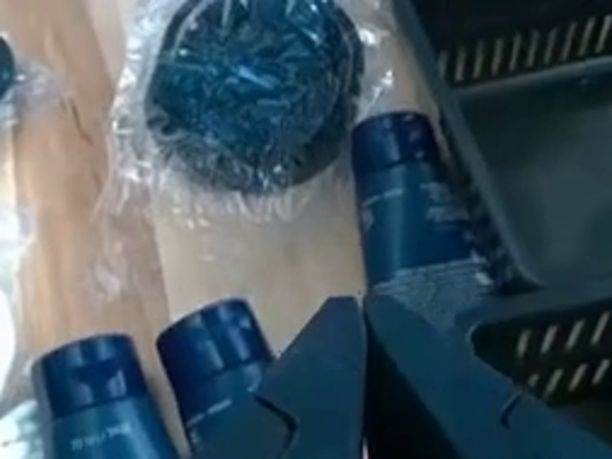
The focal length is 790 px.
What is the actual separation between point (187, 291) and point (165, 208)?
0.03 metres

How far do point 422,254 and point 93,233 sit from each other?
106mm

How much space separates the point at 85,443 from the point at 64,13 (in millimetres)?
179

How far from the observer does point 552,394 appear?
0.22 metres

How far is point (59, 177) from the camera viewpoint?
264 mm

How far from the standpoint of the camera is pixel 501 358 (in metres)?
0.19

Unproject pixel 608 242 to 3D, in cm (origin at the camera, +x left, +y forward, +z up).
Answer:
(-9.6, 25.1, -0.4)

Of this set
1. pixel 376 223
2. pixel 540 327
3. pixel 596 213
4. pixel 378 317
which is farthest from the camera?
pixel 596 213

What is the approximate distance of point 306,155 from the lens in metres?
0.27

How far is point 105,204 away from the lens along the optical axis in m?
0.26

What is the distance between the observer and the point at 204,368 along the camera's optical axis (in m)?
0.21

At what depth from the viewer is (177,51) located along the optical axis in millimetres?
287

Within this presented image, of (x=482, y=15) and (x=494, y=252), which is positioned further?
(x=482, y=15)

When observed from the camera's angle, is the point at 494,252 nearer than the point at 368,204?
Yes

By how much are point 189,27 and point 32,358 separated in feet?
0.44

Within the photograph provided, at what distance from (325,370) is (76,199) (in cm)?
19.7

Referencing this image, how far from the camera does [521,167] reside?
0.27 meters

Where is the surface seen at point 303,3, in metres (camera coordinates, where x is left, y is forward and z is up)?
(0.001, 0.298, 0.087)

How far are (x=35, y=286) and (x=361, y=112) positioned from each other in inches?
4.89

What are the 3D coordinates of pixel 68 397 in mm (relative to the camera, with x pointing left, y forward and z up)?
(60, 201, -42)

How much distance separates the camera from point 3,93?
10.62 inches

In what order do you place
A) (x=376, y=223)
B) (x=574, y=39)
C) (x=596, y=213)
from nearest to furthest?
(x=376, y=223) → (x=596, y=213) → (x=574, y=39)
